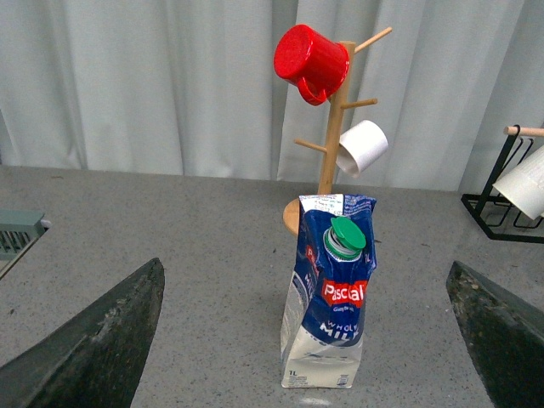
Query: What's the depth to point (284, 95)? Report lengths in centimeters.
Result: around 63.1 centimeters
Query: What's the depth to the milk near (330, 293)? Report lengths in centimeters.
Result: around 25.4 centimeters
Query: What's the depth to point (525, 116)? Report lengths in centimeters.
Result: around 64.1 centimeters
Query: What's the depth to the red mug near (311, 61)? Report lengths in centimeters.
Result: around 39.3 centimeters
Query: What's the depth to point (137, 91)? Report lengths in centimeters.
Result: around 62.1 centimeters
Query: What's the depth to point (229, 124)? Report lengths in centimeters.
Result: around 65.3 centimeters
